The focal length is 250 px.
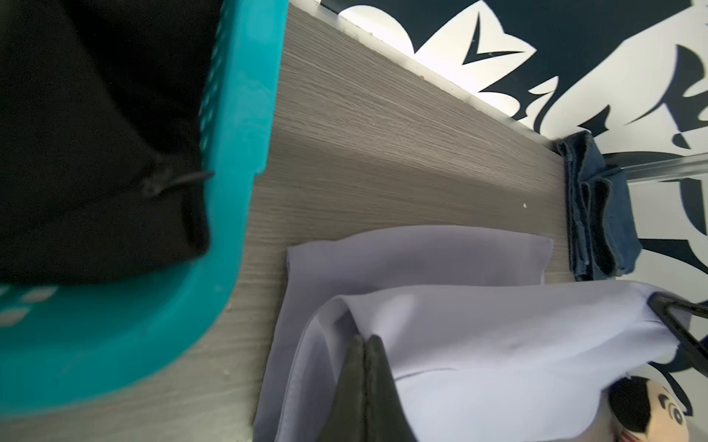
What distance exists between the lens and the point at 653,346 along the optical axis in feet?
0.867

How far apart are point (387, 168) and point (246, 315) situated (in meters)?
0.172

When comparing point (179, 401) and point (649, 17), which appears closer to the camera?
point (179, 401)

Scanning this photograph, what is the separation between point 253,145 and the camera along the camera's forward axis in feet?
0.269

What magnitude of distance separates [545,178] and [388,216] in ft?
1.119

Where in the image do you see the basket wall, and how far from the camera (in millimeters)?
(237,153), 80 millimeters

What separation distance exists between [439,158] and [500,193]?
126 mm

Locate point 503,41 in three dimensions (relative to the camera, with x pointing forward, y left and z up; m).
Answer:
(0.282, -0.161, 0.181)

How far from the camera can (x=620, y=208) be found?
0.485 meters

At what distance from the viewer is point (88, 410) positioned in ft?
0.438

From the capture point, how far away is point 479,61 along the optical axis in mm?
311

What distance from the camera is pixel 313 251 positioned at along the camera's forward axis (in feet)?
0.660

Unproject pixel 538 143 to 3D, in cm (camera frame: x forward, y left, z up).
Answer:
(41.8, -29.7, 10.8)

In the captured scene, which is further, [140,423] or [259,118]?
[140,423]

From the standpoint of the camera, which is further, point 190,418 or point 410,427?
point 190,418

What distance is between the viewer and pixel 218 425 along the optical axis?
0.163 metres

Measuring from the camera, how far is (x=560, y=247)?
42.7cm

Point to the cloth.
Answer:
(498, 344)

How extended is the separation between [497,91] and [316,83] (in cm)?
28.5
